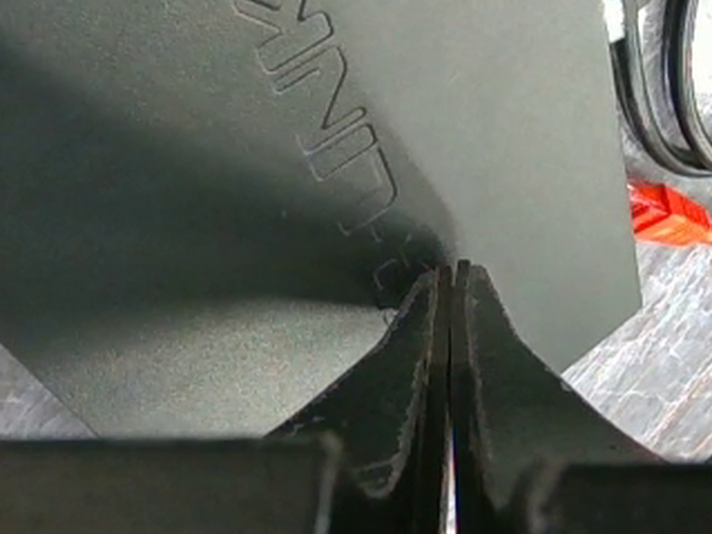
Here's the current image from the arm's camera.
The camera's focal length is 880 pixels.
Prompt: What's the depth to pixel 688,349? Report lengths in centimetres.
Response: Close to 28.1 cm.

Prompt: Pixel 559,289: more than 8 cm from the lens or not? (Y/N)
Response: Y.

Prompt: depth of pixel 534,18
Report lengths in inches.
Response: Pixel 534,18 sits about 5.0 in away.

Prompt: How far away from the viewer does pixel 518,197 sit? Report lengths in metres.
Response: 0.150 m from the camera.

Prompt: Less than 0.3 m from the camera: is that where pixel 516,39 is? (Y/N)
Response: Y.

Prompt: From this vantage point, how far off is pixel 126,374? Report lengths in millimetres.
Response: Around 128 mm.

